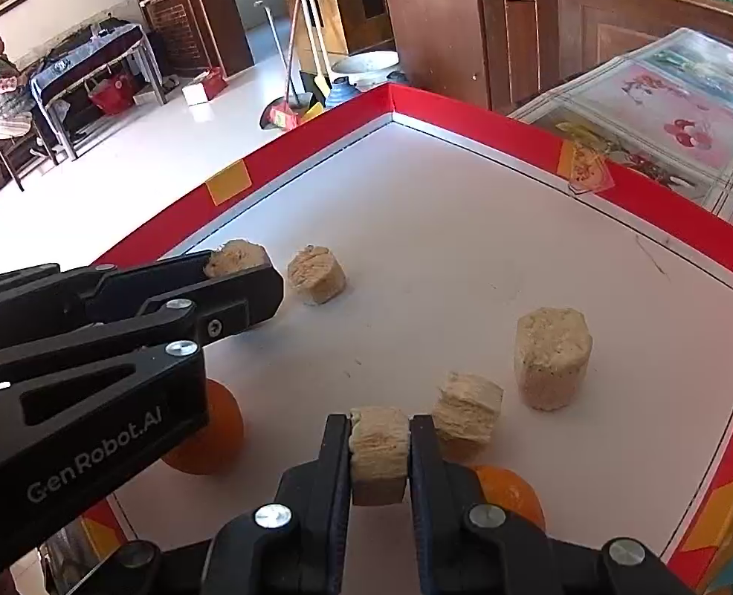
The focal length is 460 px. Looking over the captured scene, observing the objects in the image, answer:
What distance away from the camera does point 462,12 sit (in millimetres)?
1202

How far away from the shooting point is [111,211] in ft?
6.506

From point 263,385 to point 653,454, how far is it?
14.3 centimetres

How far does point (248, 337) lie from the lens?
185 millimetres

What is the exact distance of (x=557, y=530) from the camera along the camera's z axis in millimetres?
117

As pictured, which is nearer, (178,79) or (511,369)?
(511,369)

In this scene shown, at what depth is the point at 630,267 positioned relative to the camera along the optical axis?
18.1cm

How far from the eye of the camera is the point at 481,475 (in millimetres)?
116

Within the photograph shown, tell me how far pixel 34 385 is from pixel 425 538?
0.258ft

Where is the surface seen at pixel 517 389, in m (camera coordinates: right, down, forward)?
(0.053, 0.032, 0.152)

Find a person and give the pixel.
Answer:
[2, 83]

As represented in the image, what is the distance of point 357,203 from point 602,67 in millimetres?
285

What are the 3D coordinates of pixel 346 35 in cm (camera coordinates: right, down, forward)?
(-9.6, -115.2, 177.7)

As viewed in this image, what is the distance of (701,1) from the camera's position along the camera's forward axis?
740mm

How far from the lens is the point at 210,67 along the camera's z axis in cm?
312.0

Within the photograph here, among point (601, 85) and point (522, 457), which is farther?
point (601, 85)

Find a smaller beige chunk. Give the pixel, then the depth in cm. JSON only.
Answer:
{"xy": [379, 456], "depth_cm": 10.2}

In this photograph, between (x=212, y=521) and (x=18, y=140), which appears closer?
(x=212, y=521)

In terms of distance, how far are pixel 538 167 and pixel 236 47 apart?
11.608ft
